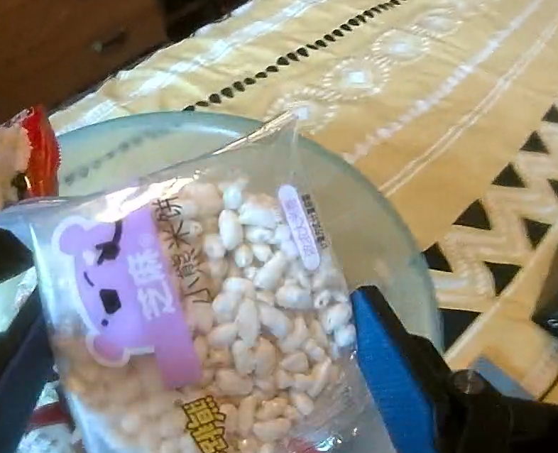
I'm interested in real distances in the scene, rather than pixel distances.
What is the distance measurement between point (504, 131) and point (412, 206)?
17.0cm

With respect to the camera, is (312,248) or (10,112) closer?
(312,248)

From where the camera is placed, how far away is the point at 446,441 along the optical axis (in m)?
0.072

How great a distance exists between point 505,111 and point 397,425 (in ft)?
1.606

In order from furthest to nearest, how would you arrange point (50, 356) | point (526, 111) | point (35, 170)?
point (526, 111), point (35, 170), point (50, 356)

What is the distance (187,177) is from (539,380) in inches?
13.28

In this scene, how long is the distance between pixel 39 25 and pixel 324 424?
3.623ft

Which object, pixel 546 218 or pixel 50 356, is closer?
pixel 50 356

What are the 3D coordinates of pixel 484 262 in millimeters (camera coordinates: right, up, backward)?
(187, -35, -363)

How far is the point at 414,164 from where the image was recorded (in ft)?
1.417

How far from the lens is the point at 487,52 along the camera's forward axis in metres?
0.536

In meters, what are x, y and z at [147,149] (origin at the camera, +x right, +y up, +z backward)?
(-0.106, 0.062, -0.336)

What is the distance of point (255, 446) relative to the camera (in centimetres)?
10.1

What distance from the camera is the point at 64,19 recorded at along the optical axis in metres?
0.909

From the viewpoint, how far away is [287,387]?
10.7cm

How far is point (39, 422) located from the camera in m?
0.248

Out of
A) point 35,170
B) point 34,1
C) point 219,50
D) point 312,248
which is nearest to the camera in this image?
point 312,248

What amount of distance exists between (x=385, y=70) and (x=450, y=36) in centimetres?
14.3

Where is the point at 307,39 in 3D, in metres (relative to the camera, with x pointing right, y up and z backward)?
(0.046, 0.257, -0.567)

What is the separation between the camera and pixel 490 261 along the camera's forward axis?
0.364 metres

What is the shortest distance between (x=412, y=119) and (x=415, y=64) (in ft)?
0.351

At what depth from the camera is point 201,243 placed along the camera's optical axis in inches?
4.27
